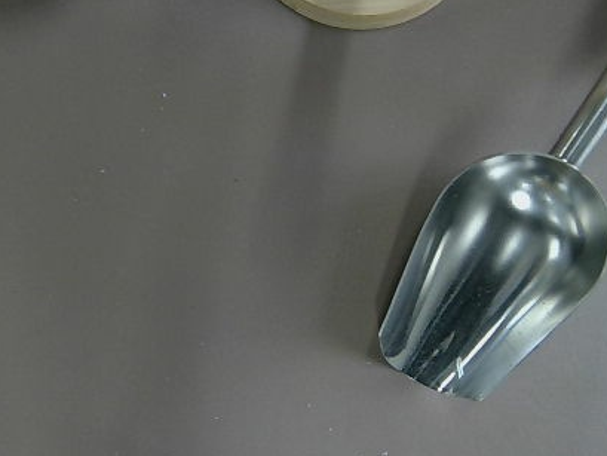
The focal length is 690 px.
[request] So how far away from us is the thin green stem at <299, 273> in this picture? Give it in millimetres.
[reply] No thin green stem visible.
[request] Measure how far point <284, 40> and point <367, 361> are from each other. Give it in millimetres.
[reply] 195 mm.
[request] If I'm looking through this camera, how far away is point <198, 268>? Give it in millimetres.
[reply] 399 mm.
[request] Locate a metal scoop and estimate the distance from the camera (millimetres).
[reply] <500, 271>, 390 mm
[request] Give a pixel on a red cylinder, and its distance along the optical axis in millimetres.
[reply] Not in this picture.
